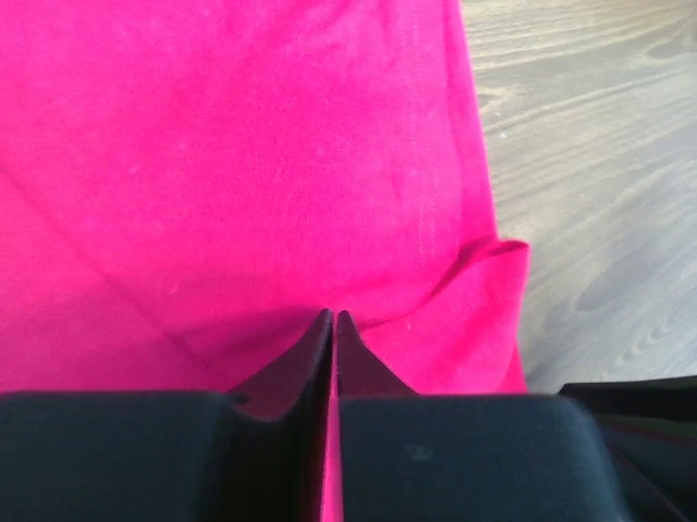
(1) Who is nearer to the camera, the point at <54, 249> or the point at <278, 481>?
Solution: The point at <278, 481>, by the look of it.
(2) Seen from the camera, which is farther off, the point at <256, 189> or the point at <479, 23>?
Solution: The point at <479, 23> is farther.
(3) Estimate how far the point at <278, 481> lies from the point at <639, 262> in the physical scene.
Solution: approx 33.7 cm
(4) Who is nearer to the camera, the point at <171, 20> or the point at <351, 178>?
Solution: That would be the point at <171, 20>.
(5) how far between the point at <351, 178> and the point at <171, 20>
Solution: My estimate is 7.8 cm.
